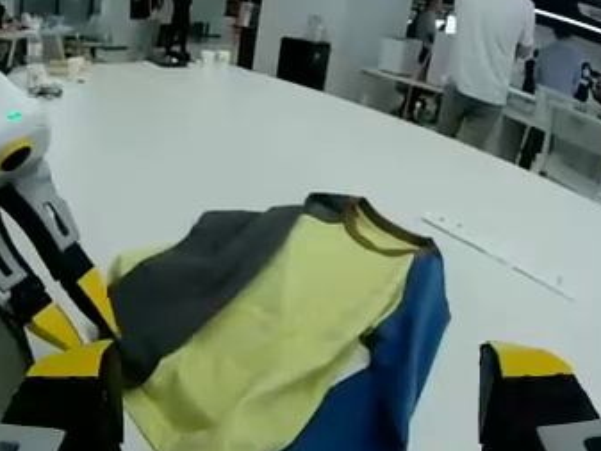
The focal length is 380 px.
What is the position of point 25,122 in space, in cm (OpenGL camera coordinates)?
(-14.6, 5.0, -15.6)

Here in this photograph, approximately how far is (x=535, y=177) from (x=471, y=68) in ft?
3.661

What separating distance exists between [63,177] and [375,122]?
0.884 meters

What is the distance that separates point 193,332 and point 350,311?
15.8 centimetres

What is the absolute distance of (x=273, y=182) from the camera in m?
0.644

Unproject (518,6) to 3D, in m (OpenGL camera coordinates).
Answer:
(1.161, 1.121, -1.498)

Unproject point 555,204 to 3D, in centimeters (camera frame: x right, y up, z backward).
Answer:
(61.6, 3.5, -76.4)

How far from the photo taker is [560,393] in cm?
7.4

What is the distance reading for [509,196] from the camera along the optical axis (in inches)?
29.71

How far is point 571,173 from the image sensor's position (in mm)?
1541

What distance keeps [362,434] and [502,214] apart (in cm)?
56.5

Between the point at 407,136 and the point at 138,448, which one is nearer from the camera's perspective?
the point at 138,448

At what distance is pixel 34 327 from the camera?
0.610 feet

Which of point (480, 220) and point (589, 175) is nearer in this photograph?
point (480, 220)

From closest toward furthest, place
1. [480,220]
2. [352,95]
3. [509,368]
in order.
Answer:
1. [509,368]
2. [480,220]
3. [352,95]

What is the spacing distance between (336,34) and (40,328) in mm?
2995

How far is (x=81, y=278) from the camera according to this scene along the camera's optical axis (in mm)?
224

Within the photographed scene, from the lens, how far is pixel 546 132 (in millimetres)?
1611

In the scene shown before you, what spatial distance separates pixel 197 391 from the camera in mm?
263

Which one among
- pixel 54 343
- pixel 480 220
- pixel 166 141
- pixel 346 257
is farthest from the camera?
pixel 166 141

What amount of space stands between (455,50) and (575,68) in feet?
5.321

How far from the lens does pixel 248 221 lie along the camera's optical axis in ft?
1.591
